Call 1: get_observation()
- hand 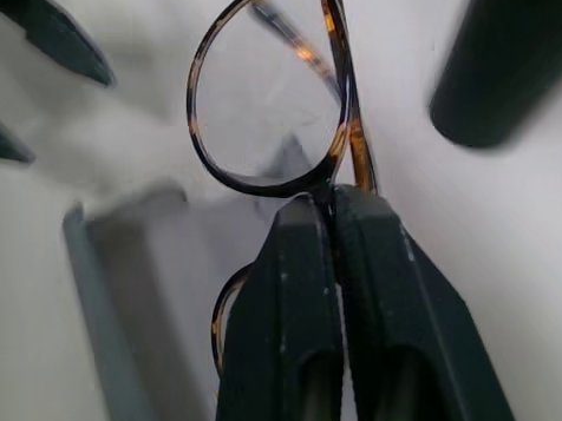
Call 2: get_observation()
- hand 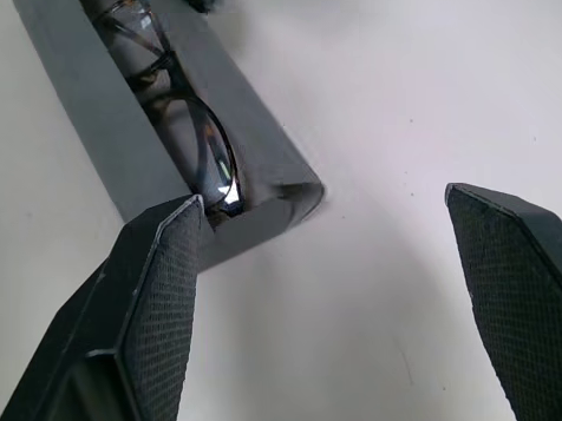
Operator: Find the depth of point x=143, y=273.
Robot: 67 mm
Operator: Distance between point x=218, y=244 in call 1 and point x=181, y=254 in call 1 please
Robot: 18 mm
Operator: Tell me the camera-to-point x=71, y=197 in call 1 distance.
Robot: 226 mm
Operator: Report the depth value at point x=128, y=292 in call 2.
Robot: 65 mm
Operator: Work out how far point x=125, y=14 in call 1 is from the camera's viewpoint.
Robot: 298 mm
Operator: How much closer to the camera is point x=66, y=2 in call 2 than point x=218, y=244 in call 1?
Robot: 41 mm
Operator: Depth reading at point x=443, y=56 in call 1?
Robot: 311 mm
